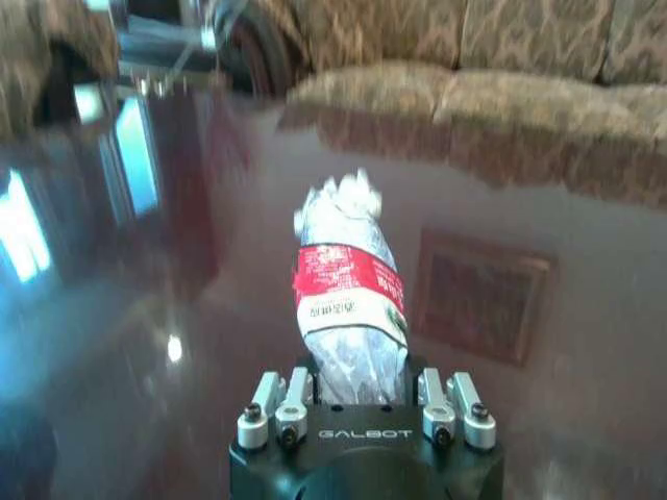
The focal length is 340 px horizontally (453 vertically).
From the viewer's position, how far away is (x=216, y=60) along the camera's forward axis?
1.311 meters

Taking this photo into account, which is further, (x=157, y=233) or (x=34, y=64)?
(x=34, y=64)

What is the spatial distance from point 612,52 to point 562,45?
0.163 m

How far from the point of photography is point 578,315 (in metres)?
0.277

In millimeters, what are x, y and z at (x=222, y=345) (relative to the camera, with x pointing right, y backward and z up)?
(-83, -244, -49)

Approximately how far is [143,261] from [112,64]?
3.286 ft

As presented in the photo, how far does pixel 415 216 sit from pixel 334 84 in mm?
850

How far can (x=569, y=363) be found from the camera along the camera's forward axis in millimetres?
239

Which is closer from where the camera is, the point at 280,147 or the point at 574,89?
the point at 280,147

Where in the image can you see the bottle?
(348,297)

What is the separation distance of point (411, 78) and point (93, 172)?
1007 mm

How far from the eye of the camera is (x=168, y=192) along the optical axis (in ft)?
1.427

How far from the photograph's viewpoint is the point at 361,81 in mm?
1135

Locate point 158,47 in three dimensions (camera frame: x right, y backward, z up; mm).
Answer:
(-811, -1522, 708)

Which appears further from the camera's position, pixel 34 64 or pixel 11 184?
pixel 34 64

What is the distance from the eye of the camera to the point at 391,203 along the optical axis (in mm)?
431

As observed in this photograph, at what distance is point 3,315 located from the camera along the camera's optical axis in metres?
0.261

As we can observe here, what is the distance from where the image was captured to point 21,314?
26.3 cm
